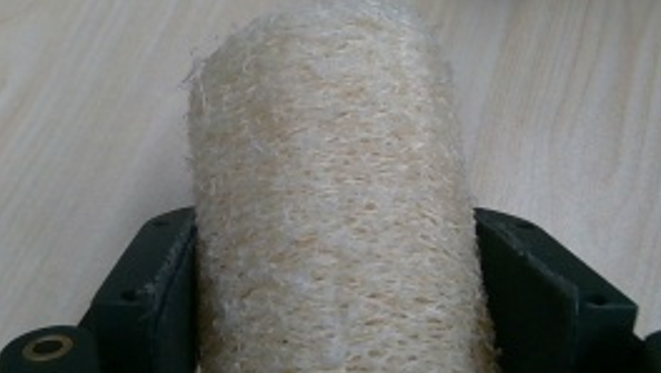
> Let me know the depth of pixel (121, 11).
15.8 centimeters.
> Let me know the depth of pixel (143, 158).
13.9 centimeters.
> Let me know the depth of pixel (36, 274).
12.2 centimeters.
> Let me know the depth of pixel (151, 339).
6.4 centimeters.
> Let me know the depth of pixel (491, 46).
17.1 centimeters.
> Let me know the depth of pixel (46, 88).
14.3 centimeters.
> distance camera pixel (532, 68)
16.9 centimeters.
